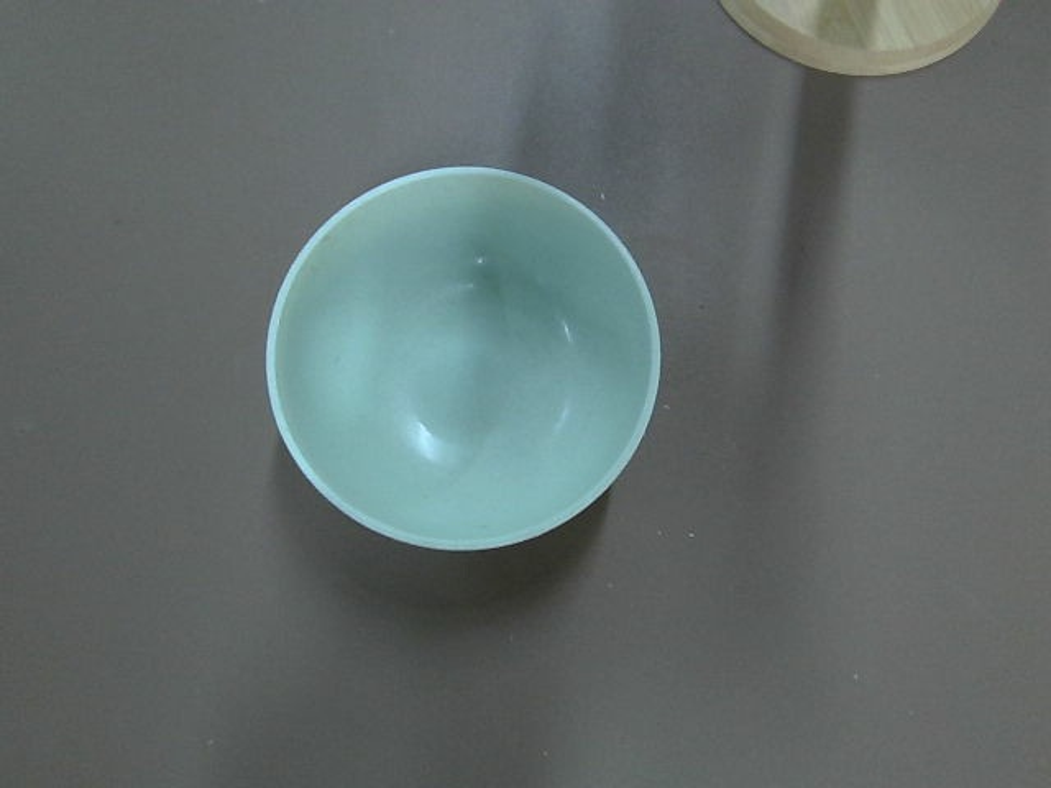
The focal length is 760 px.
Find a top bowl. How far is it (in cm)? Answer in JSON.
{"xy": [465, 345], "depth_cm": 31.4}
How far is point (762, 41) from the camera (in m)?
0.347
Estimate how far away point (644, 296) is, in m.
0.265
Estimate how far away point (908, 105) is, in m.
0.343
